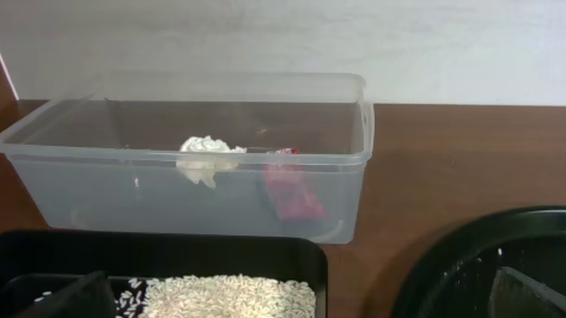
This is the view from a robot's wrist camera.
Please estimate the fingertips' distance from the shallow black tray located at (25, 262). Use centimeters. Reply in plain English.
Something like 32.2 cm.
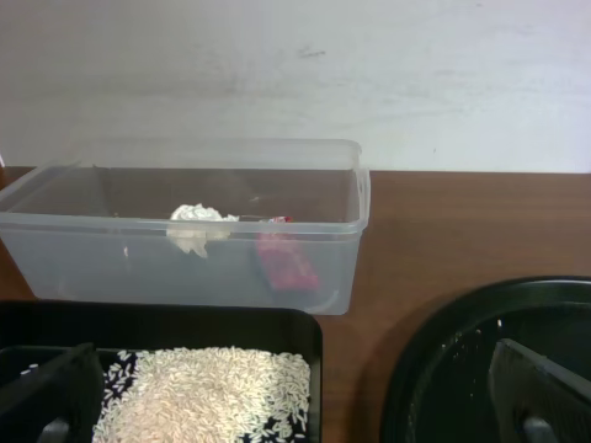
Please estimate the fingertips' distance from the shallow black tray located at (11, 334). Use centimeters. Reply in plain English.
Something like 32.2 cm.
